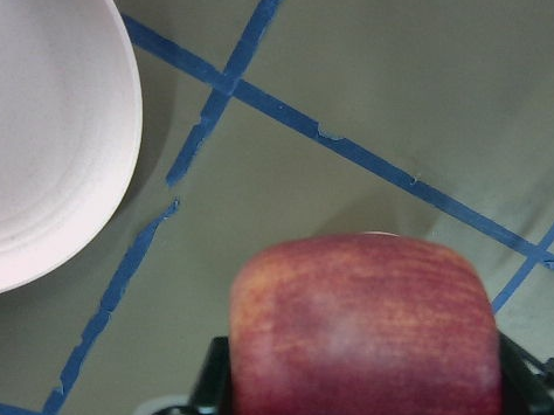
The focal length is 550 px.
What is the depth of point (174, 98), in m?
0.28
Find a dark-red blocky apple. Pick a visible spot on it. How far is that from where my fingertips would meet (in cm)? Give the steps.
Where the fingertips would meet: at (357, 362), depth: about 15.9 cm
Dark-red blocky apple: at (367, 371), depth: about 12.2 cm
Ahead = object depth - fingertip depth = 12.2 - 15.9 = -3.7 cm
Right of the fingertips: about 0.0 cm
Down from the fingertips: about -0.7 cm
Straight-line distance = sqrt(ahead^2 + right^2 + down^2) = sqrt((-3.7)^2 + 0.0^2 + (-0.7)^2) = 3.8 cm
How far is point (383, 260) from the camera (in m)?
0.14
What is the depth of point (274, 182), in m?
0.31
